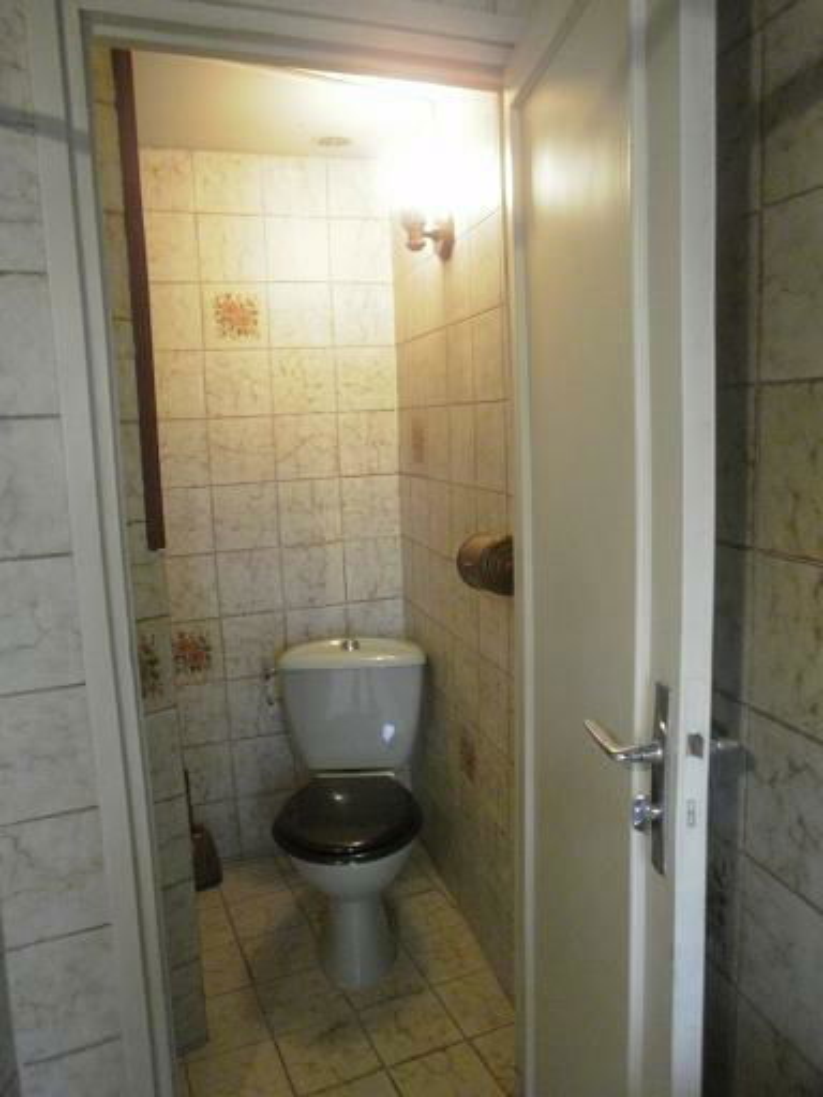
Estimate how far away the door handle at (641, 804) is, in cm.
98.8
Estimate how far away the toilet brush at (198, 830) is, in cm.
251.0
